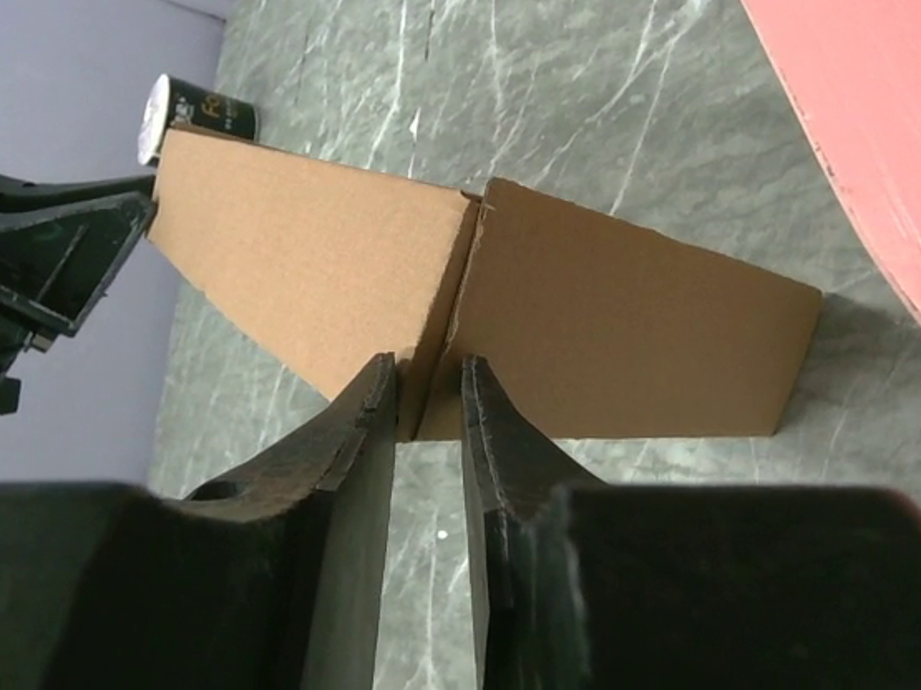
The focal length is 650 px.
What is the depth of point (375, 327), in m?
0.158
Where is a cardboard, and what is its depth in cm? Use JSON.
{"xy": [619, 332], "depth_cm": 17.9}
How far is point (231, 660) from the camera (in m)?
0.053
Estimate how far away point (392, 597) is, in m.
0.425
